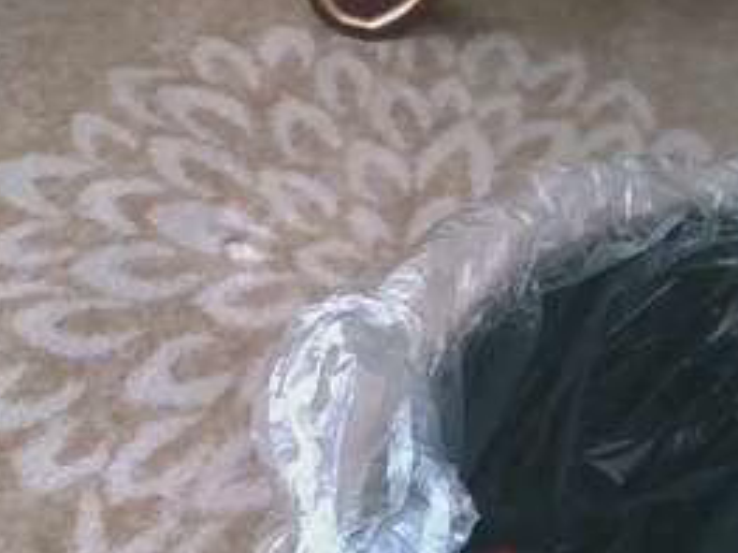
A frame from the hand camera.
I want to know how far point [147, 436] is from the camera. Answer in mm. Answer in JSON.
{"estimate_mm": 484}
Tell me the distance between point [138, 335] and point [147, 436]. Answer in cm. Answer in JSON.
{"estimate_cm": 5.7}
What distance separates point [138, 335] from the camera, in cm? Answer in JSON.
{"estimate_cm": 51.9}
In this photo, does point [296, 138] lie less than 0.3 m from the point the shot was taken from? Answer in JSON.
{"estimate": false}
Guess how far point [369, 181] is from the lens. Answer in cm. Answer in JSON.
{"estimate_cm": 60.9}
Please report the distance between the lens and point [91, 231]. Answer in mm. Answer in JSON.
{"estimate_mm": 558}
